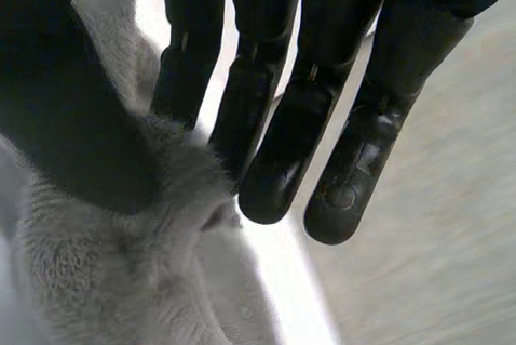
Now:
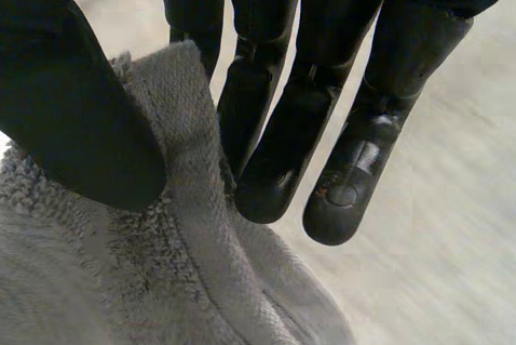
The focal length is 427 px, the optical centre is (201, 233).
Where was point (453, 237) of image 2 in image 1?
out of view
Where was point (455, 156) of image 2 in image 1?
out of view
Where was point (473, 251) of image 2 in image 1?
out of view
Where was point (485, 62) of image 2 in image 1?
out of view
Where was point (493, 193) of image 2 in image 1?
out of view
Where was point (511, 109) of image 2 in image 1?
out of view
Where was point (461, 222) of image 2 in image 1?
out of view
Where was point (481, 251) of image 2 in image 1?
out of view
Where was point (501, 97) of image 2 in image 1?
out of view
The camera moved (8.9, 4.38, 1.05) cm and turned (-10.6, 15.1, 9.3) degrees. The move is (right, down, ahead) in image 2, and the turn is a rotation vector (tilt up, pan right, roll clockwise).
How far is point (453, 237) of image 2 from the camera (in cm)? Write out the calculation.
In image 1: out of view, so can't triangulate
Depth ~ 51.8 cm
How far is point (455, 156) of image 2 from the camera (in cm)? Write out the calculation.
In image 1: out of view, so can't triangulate
Depth ~ 53.2 cm
